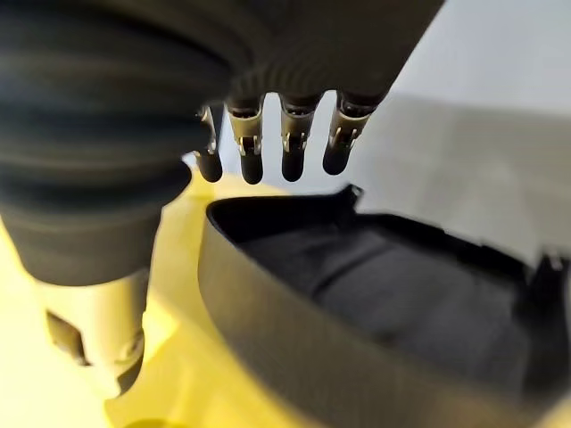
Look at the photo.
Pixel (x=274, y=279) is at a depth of 4.9 inches.
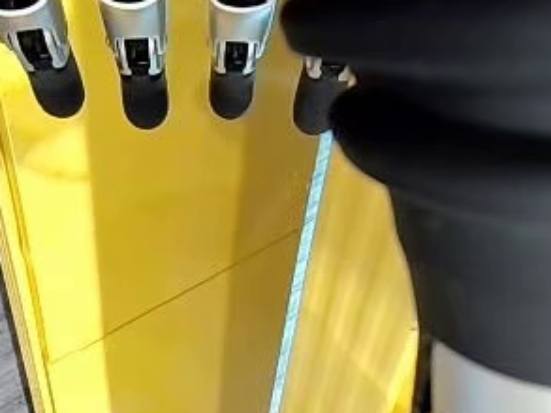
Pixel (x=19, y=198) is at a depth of 20.9 inches.
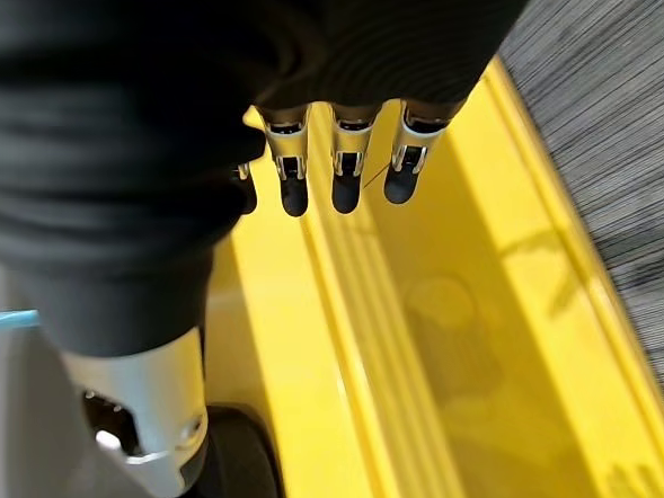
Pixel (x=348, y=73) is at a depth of 3.4 inches.
